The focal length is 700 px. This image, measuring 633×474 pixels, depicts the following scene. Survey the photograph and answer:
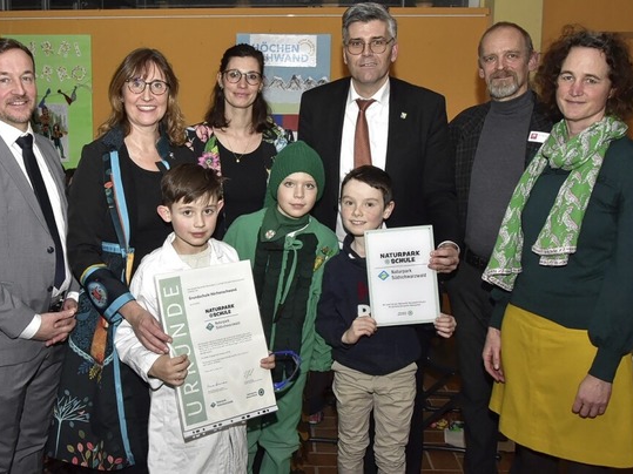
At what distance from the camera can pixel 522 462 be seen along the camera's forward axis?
300 centimetres

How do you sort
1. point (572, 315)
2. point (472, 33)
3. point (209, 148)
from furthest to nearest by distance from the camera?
point (472, 33) > point (209, 148) > point (572, 315)

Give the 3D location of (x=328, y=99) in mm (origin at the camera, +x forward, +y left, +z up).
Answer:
(3488, -58, 689)

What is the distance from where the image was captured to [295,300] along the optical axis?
2985 millimetres

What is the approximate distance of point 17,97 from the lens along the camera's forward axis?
2832 mm

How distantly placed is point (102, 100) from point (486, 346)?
3837 mm

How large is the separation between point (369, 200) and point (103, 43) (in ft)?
11.3

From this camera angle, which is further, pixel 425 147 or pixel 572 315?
pixel 425 147

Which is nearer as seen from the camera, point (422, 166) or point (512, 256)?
point (512, 256)

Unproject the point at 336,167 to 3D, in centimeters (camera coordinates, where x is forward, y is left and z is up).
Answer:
(337, -10, 34)

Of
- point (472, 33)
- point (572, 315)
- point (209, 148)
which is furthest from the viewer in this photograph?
point (472, 33)

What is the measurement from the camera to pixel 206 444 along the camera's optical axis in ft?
8.88

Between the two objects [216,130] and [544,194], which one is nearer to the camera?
[544,194]

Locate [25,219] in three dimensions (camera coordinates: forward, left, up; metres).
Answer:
(2.77, 1.16, 0.07)

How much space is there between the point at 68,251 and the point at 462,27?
369cm

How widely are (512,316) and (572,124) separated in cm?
79

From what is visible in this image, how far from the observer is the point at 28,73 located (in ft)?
9.45

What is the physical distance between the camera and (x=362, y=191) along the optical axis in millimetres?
2961

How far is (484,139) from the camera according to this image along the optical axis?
349cm

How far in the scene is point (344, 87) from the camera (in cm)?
350

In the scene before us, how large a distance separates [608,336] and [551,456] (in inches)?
28.0

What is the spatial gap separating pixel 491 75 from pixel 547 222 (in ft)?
4.08

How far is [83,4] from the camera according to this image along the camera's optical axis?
5.61 meters
